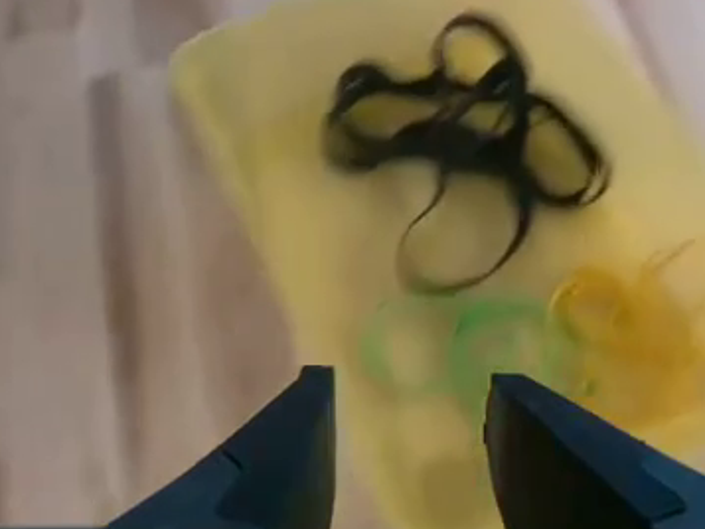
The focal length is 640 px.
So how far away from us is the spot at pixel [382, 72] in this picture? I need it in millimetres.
about 328 mm
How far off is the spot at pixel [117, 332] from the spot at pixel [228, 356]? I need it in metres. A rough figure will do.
about 0.06 m
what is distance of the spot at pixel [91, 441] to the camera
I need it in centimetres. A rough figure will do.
about 29 cm
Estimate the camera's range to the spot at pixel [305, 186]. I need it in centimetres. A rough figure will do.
about 34 cm
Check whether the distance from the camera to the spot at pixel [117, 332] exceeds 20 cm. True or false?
true
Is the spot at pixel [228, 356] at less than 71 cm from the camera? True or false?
true
